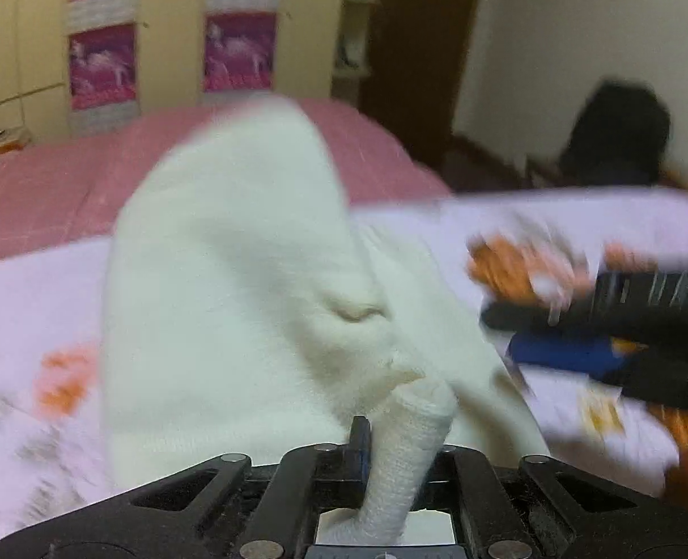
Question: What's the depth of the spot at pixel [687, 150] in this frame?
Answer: 57.1 inches

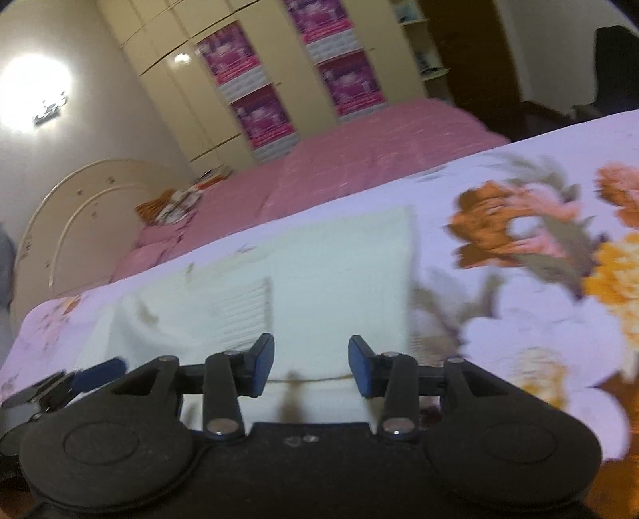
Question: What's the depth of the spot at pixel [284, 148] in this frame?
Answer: 87.8 inches

